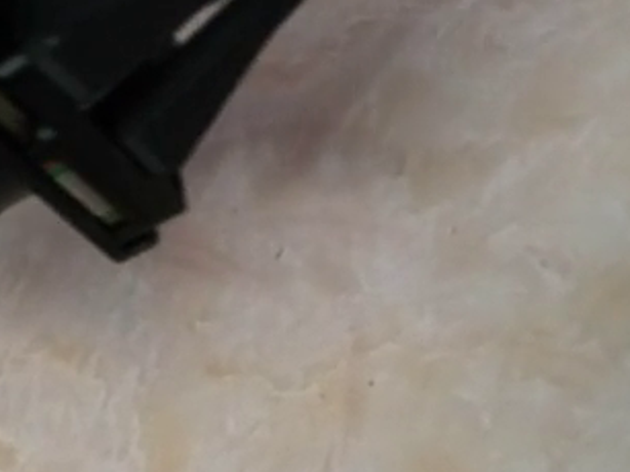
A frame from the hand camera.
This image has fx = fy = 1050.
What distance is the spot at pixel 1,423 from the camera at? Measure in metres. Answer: Looks like 0.441 m.
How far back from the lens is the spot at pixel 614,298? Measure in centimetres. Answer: 28.9 cm from the camera.
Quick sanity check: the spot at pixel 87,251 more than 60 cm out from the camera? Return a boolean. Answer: false
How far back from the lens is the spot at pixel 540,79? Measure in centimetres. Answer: Maybe 33.9 cm.
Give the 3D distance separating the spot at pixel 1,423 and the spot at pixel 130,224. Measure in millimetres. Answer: The distance is about 208 mm.
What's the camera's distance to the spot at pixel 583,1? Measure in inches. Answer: It's about 13.5 in away.
